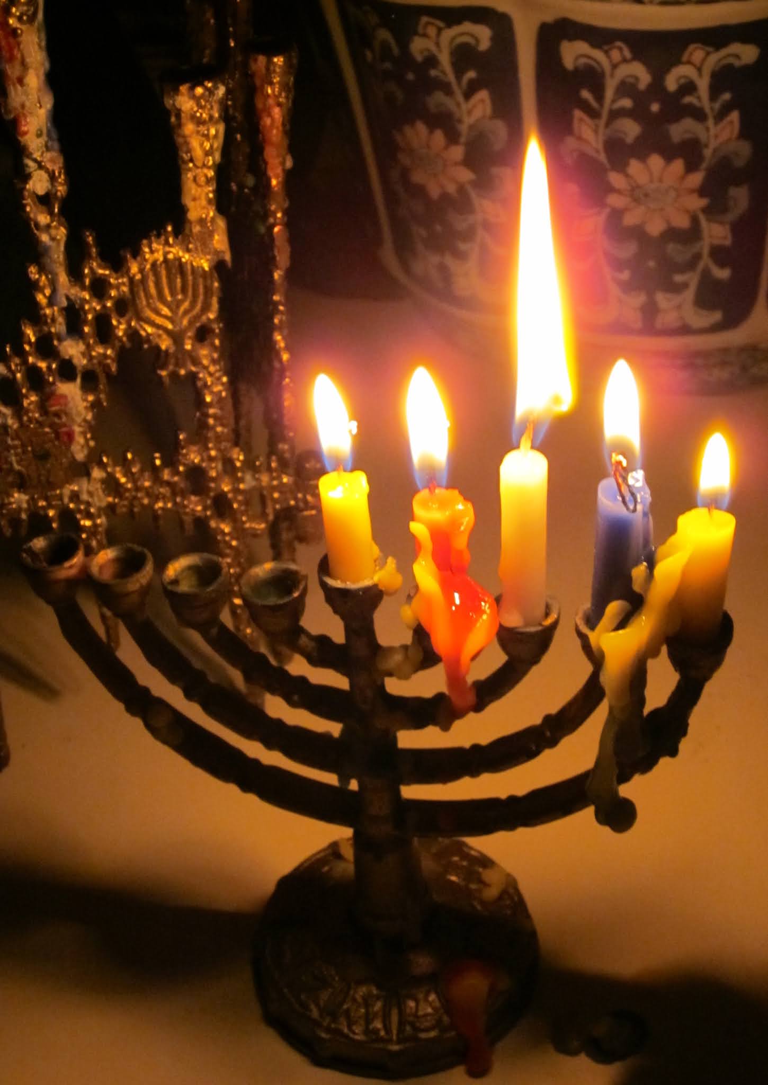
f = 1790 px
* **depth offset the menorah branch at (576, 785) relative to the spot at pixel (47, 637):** -14.6 centimetres.
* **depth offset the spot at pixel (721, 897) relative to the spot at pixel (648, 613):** 10.6 centimetres.
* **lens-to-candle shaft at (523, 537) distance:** 34.9 centimetres.
